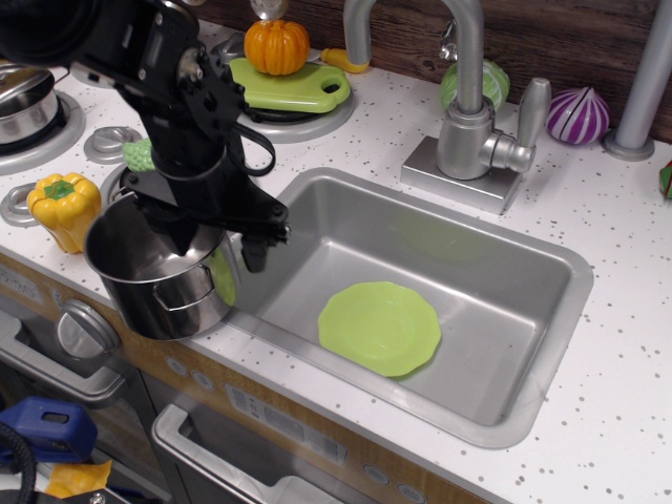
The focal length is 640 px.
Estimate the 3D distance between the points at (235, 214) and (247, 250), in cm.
3.1
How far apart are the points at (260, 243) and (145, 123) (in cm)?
10.4
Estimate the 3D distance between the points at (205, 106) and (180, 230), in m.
0.147
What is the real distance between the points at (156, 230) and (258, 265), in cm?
6.9
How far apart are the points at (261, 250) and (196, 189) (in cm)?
6.0
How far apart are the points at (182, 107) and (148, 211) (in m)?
0.102
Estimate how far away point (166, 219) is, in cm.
40.0
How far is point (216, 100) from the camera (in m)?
0.311
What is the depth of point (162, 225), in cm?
40.1
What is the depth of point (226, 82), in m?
0.330
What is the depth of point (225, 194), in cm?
37.8
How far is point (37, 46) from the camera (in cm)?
20.2
